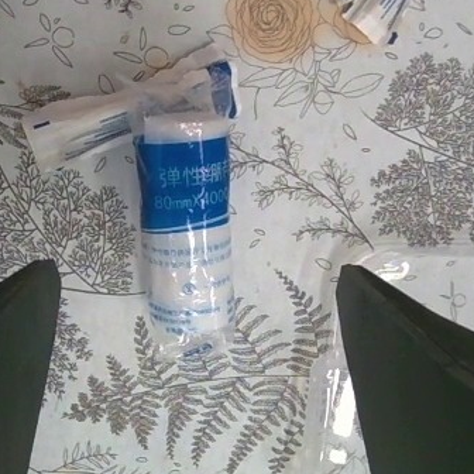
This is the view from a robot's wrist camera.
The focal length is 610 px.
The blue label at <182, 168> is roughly 3.2cm across.
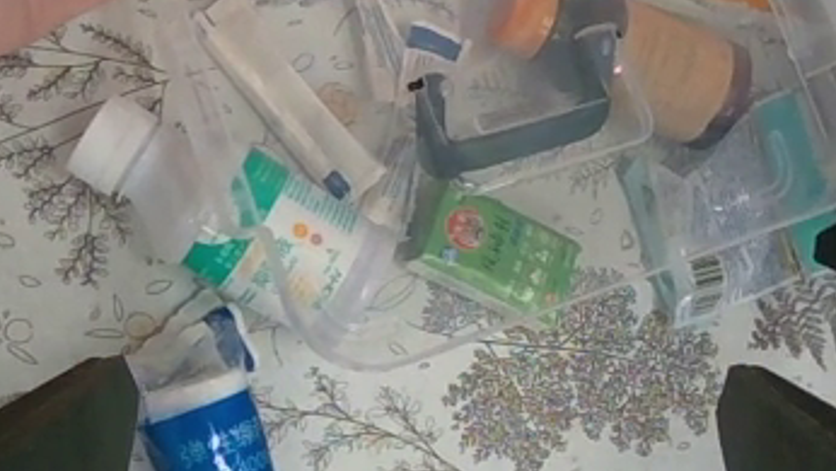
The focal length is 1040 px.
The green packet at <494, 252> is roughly 3.6cm across.
